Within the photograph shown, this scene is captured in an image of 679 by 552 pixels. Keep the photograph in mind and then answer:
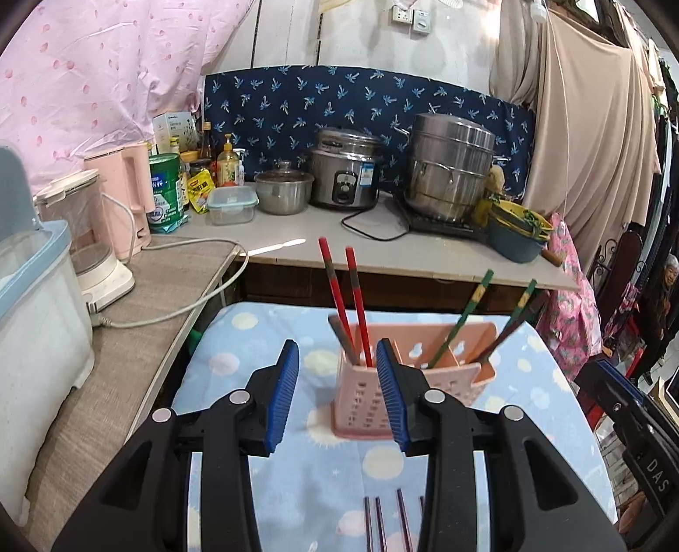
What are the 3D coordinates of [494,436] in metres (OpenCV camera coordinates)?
(0.047, 0.049, 0.061)

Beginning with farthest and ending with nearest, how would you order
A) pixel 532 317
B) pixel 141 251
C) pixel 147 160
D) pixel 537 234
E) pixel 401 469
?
pixel 532 317 → pixel 537 234 → pixel 141 251 → pixel 147 160 → pixel 401 469

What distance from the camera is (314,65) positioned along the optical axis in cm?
80.2

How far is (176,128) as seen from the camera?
0.753 metres

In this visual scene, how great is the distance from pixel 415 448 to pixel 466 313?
0.791ft

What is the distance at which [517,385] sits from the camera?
363mm

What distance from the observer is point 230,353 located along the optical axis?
0.391 metres

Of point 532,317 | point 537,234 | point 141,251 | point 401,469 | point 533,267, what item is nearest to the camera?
point 401,469

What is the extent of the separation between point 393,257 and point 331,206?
315 mm

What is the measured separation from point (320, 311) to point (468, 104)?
104.0 cm

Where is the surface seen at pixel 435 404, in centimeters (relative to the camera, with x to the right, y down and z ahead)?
(2.9, 3.8, 7.1)

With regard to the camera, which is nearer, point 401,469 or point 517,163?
point 401,469

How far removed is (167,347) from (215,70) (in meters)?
1.171

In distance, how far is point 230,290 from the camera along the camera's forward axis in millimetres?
683

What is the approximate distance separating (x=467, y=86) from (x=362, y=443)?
1.373 meters

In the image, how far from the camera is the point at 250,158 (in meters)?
1.050

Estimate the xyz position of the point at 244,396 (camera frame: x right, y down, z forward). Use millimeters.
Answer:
(-30, 38, 74)

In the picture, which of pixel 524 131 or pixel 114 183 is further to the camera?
pixel 524 131

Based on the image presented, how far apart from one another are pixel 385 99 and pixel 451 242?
24.35 inches

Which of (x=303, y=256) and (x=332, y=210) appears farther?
(x=332, y=210)

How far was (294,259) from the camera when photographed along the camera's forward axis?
586 mm

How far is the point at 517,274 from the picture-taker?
2.161 ft

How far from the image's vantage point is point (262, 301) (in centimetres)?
77.1
